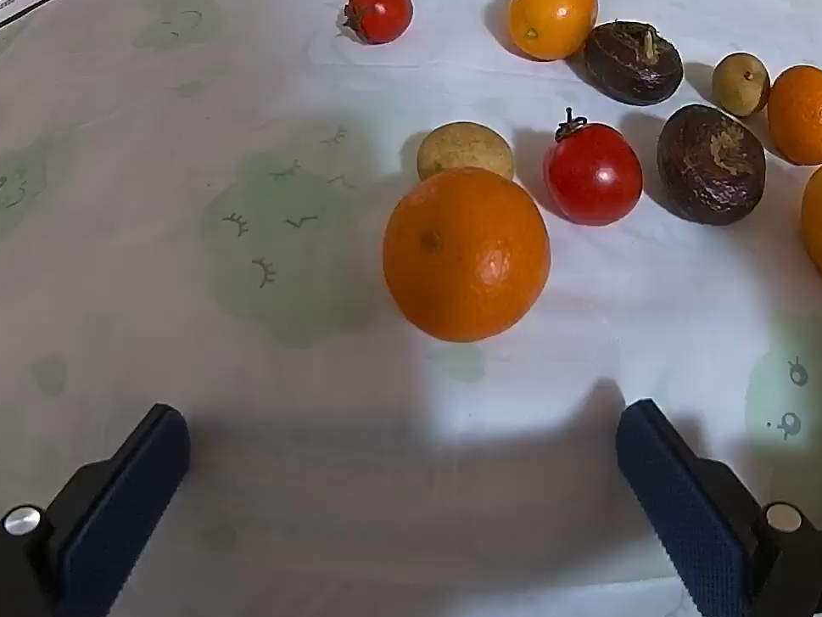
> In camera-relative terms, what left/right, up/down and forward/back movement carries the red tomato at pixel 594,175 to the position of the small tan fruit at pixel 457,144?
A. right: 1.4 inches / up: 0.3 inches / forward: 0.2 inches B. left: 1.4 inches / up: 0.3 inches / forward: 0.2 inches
B
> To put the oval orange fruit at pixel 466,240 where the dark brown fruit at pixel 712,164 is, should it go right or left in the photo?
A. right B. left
A
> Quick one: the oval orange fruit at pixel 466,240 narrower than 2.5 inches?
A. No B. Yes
B
